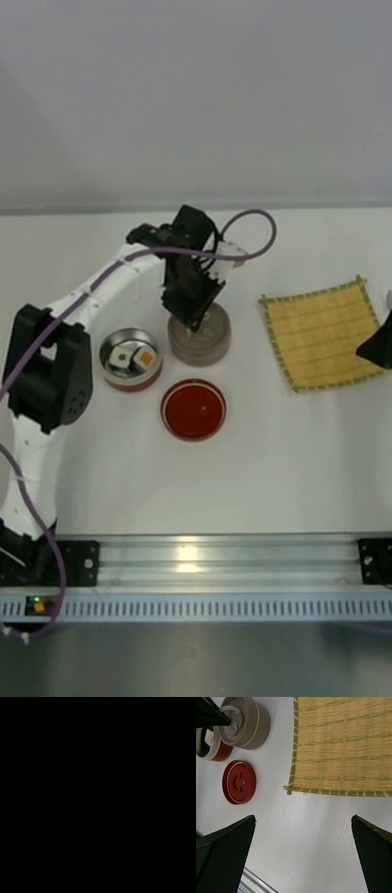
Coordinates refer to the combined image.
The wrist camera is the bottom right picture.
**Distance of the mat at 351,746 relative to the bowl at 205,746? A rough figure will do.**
About 0.41 m.

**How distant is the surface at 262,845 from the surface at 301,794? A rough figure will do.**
Looks like 0.17 m.

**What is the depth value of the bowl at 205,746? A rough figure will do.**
Approximately 0.48 m.

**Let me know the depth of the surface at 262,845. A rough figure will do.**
Looks like 0.40 m.

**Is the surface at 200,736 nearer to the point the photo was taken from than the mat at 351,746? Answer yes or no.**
no

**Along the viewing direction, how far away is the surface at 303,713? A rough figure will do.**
0.32 m.

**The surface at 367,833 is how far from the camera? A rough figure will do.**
I'd estimate 0.11 m.

